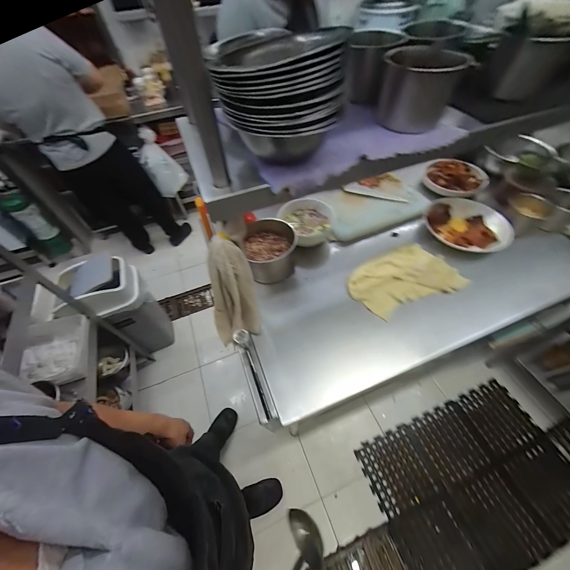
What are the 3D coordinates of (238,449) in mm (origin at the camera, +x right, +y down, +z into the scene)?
(-231, 817, 1228)

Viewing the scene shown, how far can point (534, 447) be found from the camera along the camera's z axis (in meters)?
1.192

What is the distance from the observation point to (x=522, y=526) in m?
1.029

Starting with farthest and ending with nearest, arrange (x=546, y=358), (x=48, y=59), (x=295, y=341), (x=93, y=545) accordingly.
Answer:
(x=546, y=358) → (x=48, y=59) → (x=295, y=341) → (x=93, y=545)

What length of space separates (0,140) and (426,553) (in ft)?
8.881

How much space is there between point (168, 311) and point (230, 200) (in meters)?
1.537

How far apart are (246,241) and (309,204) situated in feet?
0.941

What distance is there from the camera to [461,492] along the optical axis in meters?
1.110

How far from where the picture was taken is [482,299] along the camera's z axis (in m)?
0.732

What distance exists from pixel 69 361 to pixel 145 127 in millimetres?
1327

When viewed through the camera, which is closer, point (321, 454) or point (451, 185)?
point (451, 185)

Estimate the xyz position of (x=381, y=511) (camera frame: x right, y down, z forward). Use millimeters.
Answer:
(423, 994, 1091)

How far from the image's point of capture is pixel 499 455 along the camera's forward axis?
117.7 centimetres

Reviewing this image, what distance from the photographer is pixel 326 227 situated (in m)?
0.827

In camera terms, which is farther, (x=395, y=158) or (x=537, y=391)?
(x=537, y=391)

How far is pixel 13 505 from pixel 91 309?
111.6 centimetres

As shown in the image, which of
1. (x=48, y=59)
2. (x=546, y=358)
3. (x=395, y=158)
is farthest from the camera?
(x=546, y=358)

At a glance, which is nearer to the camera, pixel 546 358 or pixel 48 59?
pixel 48 59

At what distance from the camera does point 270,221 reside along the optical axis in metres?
0.766

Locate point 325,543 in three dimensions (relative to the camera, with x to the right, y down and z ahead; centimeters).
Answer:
(17.0, 108.1, 103.9)

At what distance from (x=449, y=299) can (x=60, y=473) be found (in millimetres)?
861

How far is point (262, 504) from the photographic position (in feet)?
3.614

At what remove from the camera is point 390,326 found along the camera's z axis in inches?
26.73
